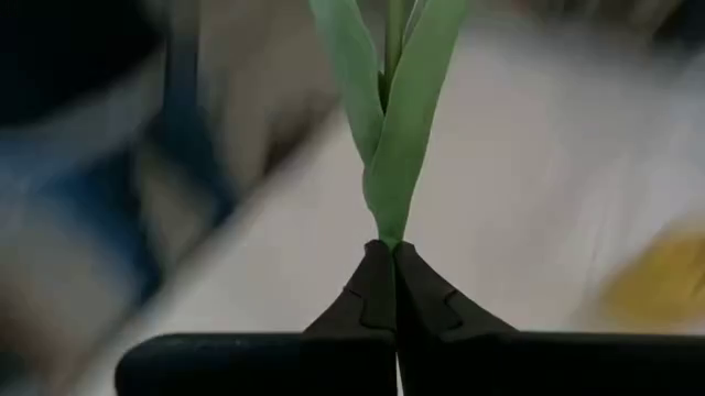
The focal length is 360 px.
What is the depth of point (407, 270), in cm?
8.4
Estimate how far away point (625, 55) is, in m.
0.476
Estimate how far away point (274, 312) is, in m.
0.318
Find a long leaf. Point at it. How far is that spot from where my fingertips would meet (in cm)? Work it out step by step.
Where the fingertips would meet: at (391, 259), depth: about 10.9 cm
Long leaf: at (422, 69), depth: about 10.4 cm
Ahead = object depth - fingertip depth = 10.4 - 10.9 = -0.5 cm
Right of the fingertips: about 0.9 cm
Down from the fingertips: about -5.6 cm
Distance = sqrt(ahead^2 + right^2 + down^2) = sqrt((-0.5)^2 + 0.9^2 + (-5.6)^2) = 5.7 cm
